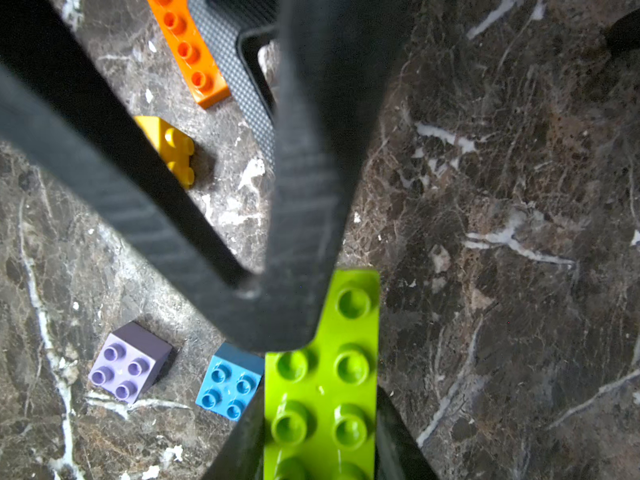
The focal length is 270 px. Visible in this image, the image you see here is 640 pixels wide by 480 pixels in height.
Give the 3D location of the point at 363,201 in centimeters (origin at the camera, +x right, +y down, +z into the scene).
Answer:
(2.7, -2.2, 17.1)

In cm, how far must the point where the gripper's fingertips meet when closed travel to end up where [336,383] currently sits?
2.4

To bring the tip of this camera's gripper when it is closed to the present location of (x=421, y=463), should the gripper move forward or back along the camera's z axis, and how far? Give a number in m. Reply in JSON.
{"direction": "back", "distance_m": 0.032}

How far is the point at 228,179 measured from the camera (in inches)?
6.65

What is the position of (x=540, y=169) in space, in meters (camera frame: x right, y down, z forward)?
(0.135, -0.040, 0.170)

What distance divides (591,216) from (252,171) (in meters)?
0.214

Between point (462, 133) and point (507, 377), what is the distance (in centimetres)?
15.2

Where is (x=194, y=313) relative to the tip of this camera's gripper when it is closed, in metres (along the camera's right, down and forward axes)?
(-0.082, -0.007, 0.082)

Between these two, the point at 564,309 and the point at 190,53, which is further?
the point at 564,309

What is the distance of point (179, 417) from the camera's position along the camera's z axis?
0.182 metres

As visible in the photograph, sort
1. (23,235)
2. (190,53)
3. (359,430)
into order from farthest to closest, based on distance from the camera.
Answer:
(23,235) > (190,53) > (359,430)

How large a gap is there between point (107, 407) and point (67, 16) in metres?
0.234

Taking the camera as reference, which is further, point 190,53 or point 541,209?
point 541,209

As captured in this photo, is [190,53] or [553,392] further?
[553,392]

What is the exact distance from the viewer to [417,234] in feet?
0.566

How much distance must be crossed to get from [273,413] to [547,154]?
202 millimetres

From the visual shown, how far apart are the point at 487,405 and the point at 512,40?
0.705 feet

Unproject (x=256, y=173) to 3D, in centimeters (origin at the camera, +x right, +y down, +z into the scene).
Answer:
(-4.0, -3.9, 16.9)

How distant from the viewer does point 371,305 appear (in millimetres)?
78

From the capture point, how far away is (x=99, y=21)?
0.161 m

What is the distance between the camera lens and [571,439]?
185mm

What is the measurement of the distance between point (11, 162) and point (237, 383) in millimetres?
192

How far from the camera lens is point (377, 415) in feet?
0.253

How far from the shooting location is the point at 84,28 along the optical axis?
6.33 inches

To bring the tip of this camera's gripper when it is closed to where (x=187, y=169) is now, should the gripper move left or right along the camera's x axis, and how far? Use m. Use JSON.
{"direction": "left", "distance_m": 0.077}

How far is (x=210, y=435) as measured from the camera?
0.183m

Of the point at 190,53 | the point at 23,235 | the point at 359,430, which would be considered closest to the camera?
the point at 359,430
